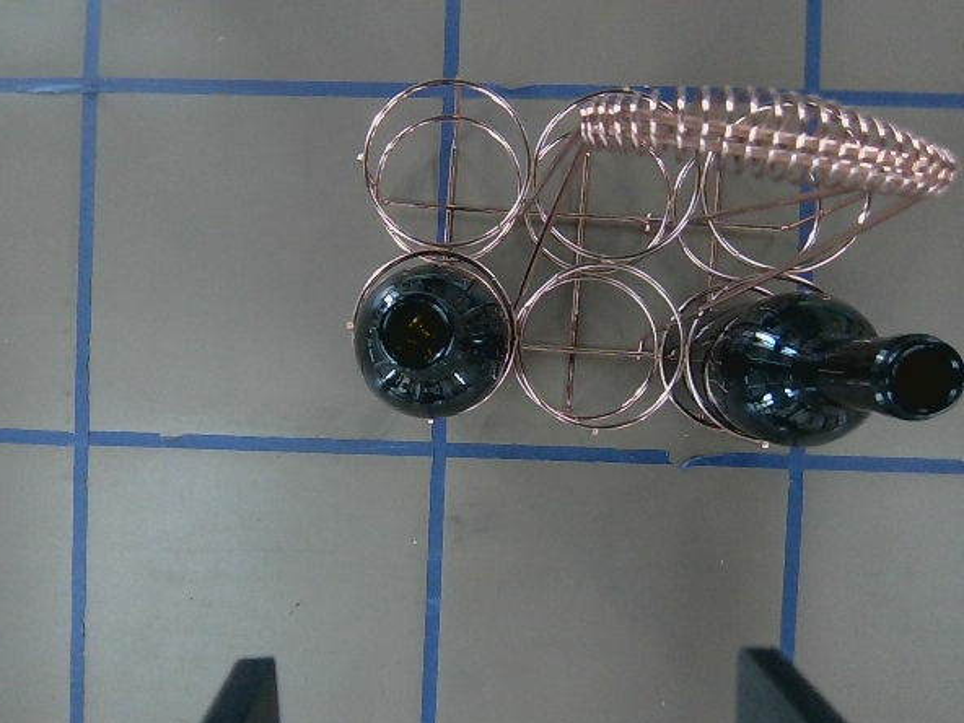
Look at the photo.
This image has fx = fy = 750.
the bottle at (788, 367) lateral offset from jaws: right by 5.2 in
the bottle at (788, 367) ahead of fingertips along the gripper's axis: 6.5 in
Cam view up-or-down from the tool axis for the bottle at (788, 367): up
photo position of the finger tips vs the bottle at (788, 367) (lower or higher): lower
